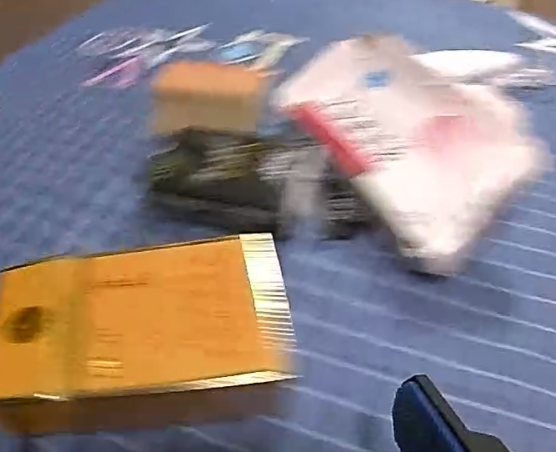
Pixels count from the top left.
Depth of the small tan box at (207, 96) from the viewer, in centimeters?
23.0 centimeters
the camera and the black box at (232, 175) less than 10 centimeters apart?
no
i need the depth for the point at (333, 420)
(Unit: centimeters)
15.1 centimeters
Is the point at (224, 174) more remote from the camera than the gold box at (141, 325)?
yes
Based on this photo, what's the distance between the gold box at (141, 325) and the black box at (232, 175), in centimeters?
8.5 centimeters
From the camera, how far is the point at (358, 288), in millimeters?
191 millimeters
